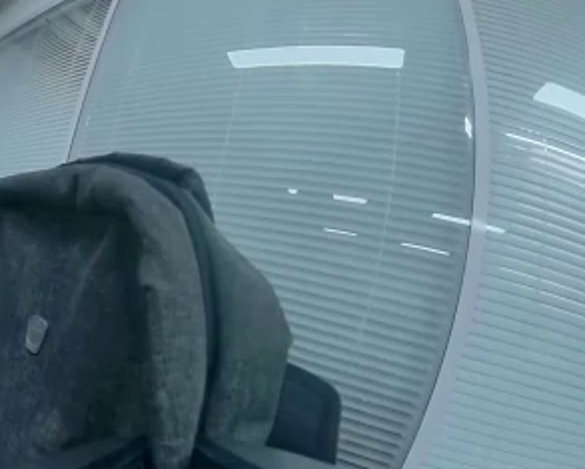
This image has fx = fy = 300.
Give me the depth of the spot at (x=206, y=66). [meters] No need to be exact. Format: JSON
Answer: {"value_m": 0.78}
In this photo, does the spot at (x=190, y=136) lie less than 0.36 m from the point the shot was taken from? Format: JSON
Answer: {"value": false}
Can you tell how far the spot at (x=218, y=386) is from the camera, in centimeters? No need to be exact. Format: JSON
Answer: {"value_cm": 10}
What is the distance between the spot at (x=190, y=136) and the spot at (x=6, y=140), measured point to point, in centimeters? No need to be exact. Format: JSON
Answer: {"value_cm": 90}
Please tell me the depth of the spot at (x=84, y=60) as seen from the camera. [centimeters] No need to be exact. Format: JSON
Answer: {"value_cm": 86}
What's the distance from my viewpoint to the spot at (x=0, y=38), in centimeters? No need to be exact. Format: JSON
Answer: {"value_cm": 106}
